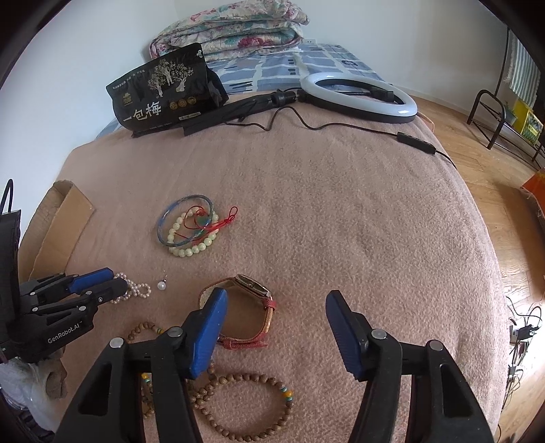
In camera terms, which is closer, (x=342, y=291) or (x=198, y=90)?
(x=342, y=291)

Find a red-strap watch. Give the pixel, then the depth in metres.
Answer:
(253, 308), 0.162 metres

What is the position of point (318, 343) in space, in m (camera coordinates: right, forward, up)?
(0.034, 0.145, -0.082)

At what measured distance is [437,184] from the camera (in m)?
0.211

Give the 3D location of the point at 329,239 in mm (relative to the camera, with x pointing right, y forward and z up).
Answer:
(50, 188, -2)

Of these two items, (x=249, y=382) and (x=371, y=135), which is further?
(x=371, y=135)

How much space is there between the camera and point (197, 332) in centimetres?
7.6

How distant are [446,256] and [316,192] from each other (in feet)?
0.523

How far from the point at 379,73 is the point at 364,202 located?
151.8 centimetres

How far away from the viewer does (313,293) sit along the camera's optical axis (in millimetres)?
165

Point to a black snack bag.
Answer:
[163,91]

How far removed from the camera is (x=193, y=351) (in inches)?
2.62

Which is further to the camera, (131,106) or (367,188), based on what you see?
(131,106)

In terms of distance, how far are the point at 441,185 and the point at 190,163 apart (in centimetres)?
35.2

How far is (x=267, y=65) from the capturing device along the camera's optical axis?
1.839ft

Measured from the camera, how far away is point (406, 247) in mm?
175

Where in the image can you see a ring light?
(358,97)

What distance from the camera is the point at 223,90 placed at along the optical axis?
31.9 centimetres

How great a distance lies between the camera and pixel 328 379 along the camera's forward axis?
0.129 m

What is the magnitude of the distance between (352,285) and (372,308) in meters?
0.027
